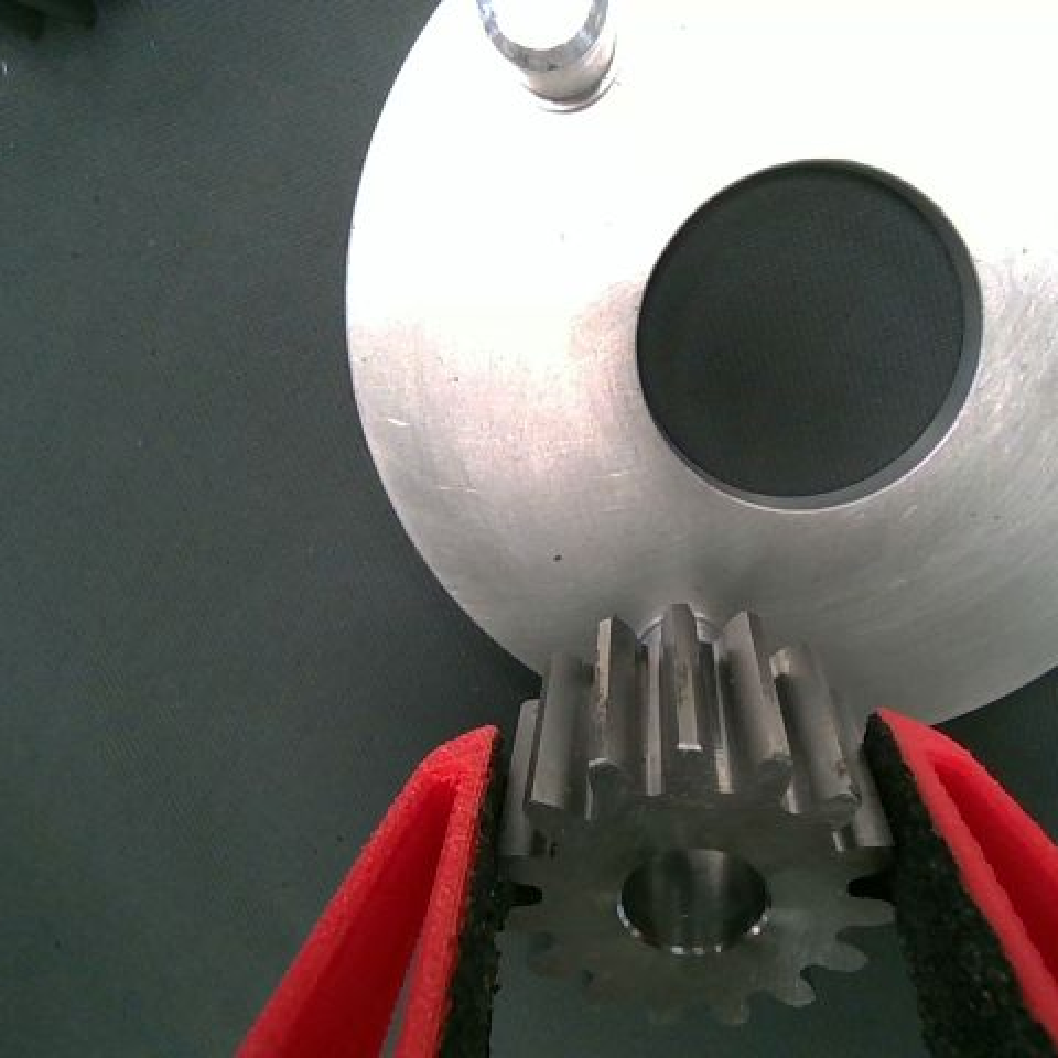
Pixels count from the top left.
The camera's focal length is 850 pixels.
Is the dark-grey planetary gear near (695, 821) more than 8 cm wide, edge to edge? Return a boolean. False
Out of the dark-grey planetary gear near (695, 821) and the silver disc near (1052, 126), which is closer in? The dark-grey planetary gear is closer.
